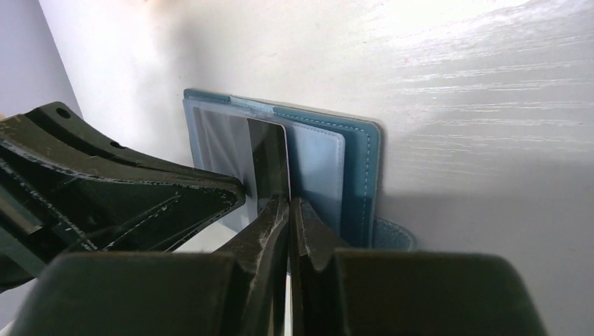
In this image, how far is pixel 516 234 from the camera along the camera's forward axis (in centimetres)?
9.0

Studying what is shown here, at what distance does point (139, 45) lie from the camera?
0.841 feet

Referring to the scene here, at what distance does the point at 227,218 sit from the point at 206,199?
48 millimetres

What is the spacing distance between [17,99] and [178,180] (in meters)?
0.59

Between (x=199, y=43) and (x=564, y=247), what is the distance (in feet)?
0.64

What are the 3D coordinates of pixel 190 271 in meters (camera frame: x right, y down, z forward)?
(-0.012, 0.012, 0.034)

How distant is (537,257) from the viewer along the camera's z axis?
0.09m

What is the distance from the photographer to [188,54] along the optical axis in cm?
20.0

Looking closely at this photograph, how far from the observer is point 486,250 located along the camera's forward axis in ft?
0.32

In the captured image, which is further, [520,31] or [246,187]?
[246,187]

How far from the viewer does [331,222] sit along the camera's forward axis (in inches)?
5.43

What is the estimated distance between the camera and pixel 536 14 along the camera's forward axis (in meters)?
0.07

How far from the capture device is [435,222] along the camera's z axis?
109mm

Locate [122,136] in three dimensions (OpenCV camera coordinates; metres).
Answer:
(-0.227, -0.039, 0.395)

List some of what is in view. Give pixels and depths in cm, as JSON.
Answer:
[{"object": "striped card", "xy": [270, 157], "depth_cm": 14.9}]

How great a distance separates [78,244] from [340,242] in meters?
0.14

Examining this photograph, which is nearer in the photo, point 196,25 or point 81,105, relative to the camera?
point 196,25

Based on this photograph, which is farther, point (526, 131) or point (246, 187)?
point (246, 187)
